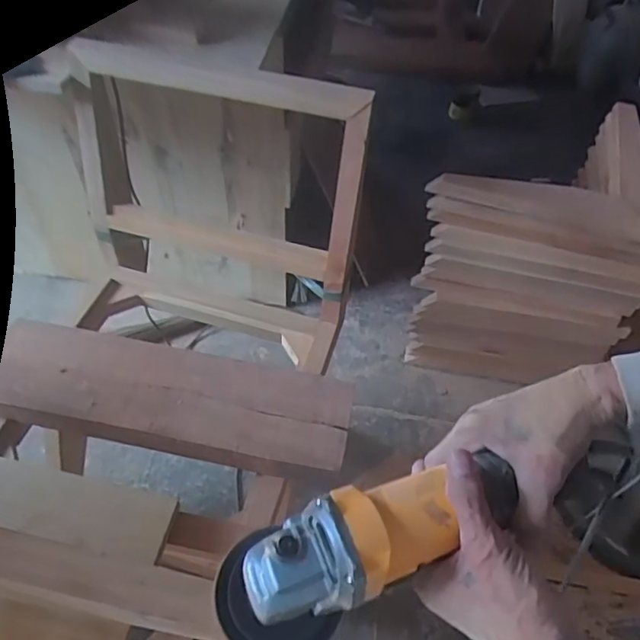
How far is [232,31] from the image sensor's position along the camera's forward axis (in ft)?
3.23

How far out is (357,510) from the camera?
365 mm

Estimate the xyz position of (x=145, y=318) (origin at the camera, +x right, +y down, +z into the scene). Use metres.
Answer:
(-0.410, -0.003, 1.322)

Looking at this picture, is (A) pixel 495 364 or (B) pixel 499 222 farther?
(A) pixel 495 364

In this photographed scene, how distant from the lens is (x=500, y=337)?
53.11 inches

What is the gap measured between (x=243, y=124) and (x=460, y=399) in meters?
0.95

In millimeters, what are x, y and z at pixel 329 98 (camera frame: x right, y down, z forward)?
(13, -304, 771)

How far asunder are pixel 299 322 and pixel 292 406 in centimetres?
21.6

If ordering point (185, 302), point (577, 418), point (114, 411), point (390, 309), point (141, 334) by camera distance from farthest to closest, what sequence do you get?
1. point (390, 309)
2. point (141, 334)
3. point (185, 302)
4. point (114, 411)
5. point (577, 418)

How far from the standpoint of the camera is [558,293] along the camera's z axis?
4.063 ft

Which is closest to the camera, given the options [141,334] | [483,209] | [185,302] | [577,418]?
[577,418]

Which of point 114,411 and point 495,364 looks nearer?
point 114,411

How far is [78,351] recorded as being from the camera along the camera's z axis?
0.86 m

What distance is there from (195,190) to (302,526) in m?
1.07

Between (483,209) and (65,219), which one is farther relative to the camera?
(65,219)

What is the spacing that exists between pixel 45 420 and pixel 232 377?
278 millimetres

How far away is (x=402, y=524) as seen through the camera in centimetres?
37.0

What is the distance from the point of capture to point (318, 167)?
129.5 cm

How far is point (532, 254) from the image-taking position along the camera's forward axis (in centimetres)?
121.3

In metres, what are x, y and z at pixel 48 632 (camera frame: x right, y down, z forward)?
(-0.224, 0.258, 0.464)

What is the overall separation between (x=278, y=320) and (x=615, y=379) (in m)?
0.69

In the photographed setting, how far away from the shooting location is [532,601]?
0.34 m

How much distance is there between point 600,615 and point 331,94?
44.11 inches
